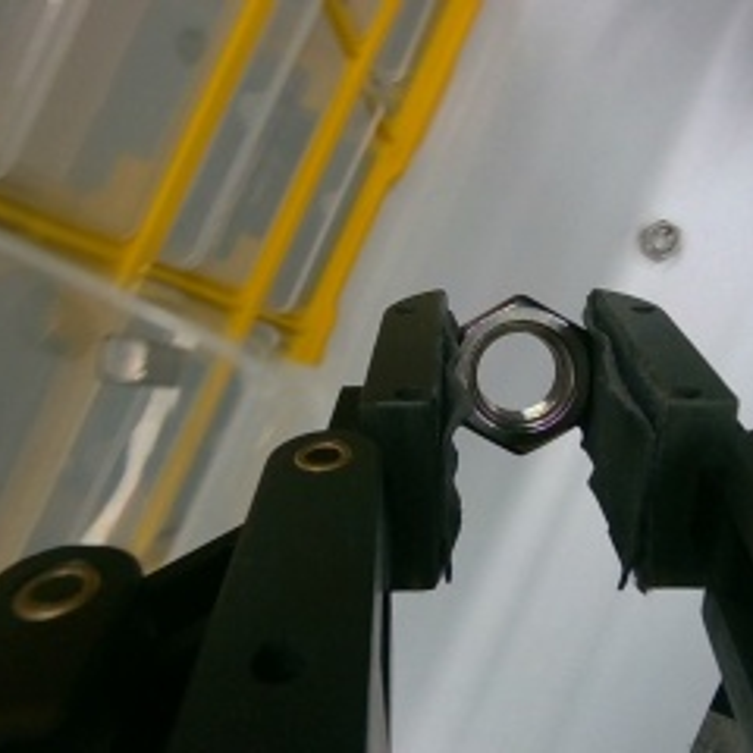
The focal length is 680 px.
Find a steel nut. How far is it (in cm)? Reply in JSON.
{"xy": [522, 431], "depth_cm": 10.3}
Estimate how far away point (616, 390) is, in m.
0.10
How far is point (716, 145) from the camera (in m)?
0.41
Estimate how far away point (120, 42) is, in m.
0.17
